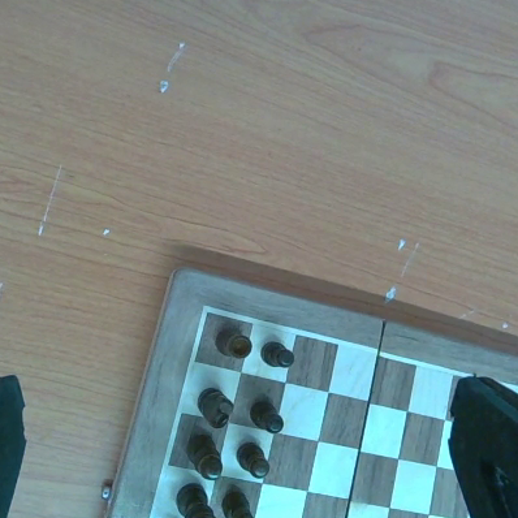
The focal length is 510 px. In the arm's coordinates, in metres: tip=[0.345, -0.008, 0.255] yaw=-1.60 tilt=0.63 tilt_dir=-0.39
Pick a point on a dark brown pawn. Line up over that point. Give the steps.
Dark brown pawn: pixel (253, 460)
Where the gripper would land: (144, 331)
Offset right in the image: about 0.063 m
Offset up in the image: about -0.072 m
Image right, in the arm's axes = (cos(yaw), sin(yaw)) = (cos(-1.60), sin(-1.60)) = (-0.029, -1.000)
Image up, in the arm's axes = (-sin(yaw), cos(yaw)) = (1.000, -0.029)
Move = offset right * image right + offset up * image up = 0.063 * (-0.029, -1.000) + (-0.072) * (1.000, -0.029) = (-0.074, -0.061) m
Target = tip + move = (0.345, -0.008) + (-0.074, -0.061) = (0.271, -0.069) m
Length of the move = sqrt((-0.074)^2 + (-0.061)^2) = 0.096 m
Already lined up (within 0.02 m)? 0.096 >= 0.02, so no
